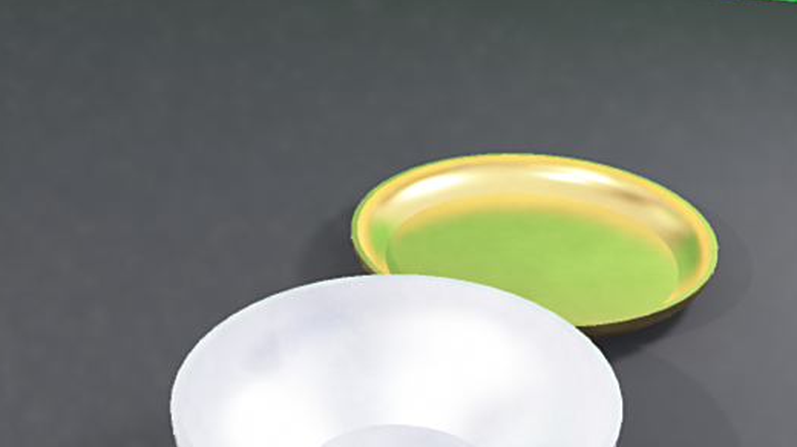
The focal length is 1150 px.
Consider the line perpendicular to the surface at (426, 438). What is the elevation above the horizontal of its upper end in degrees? 90°.
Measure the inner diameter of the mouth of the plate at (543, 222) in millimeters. 192 mm.
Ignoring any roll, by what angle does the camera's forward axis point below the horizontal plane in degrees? 28°.
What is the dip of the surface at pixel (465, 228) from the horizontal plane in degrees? 0°.
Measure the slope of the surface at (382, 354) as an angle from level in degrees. 46°.
